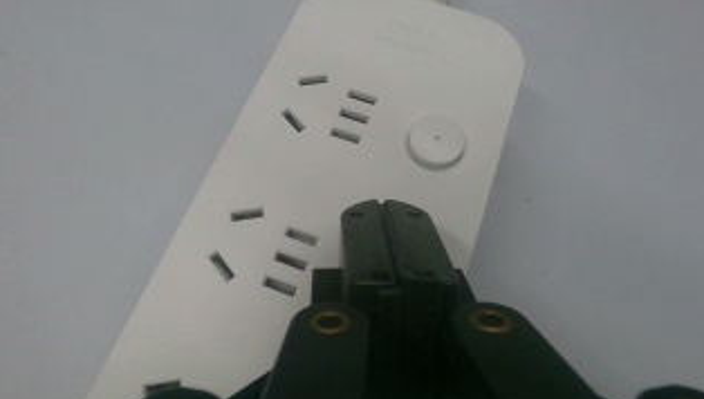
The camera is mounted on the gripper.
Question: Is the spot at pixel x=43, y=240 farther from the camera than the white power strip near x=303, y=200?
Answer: yes

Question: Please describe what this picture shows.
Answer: A closed black gripper is positioned over a white power strip with slotted outlets and a round button, which lies on a plain grayish surface.

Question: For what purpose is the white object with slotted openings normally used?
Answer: Supplying electricity to plugged-in devices.

